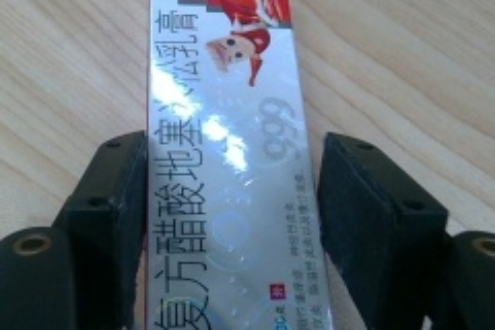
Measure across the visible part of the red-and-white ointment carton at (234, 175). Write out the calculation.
True size: about 3.2 cm
Endpoints: (149, 175), (312, 175)
Size in the image = 312 - 149 = 163 px
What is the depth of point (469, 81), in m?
0.15
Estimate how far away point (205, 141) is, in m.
0.09
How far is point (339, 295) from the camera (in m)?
0.10
